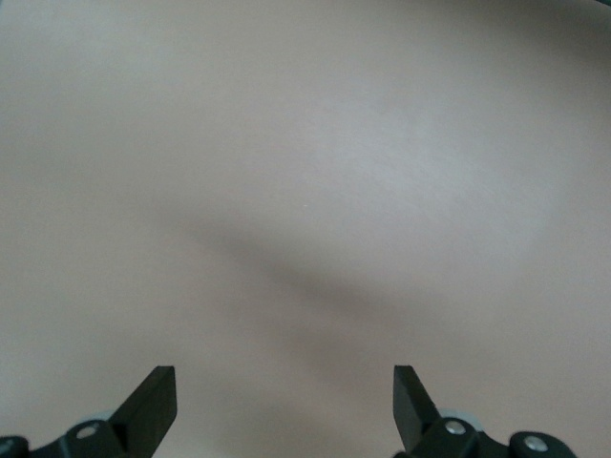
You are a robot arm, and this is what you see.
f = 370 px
Input: quick check: the spot at <476, 31> or the spot at <19, 346> closer to cam?
Output: The spot at <476, 31>.
Input: Tell me how far into the scene the spot at <150, 183> sits, measured from the camera.
Output: Looks like 49.8 cm.
Input: The spot at <584, 70> is less than 76 cm from camera, true?
Output: yes
Input: Using depth, how far is the spot at <150, 183> from the spot at <275, 352>?
Output: About 28.3 cm apart.
Input: How much distance separates the camera from the spot at <206, 328>?
Output: 50.5 cm or so.
